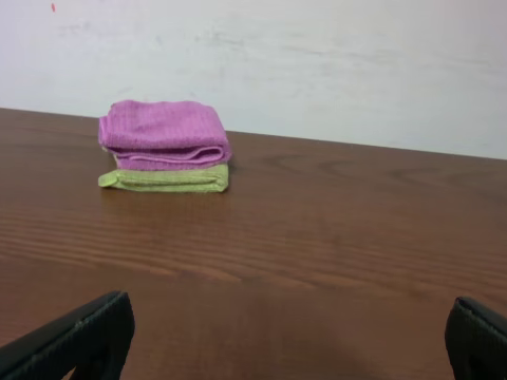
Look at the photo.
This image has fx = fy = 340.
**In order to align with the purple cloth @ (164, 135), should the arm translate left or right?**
Left.

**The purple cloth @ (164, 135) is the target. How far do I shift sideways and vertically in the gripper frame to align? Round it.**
6 inches left / 2 inches down.

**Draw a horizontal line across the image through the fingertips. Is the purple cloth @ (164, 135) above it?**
Yes.

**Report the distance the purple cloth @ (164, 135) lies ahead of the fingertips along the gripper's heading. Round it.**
14 inches.

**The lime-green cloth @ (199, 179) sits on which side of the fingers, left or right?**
Left.

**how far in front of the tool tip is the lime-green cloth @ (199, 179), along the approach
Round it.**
13 inches.

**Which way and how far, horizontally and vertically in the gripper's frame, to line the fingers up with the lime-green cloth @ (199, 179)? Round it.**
4 inches left / 4 inches down.

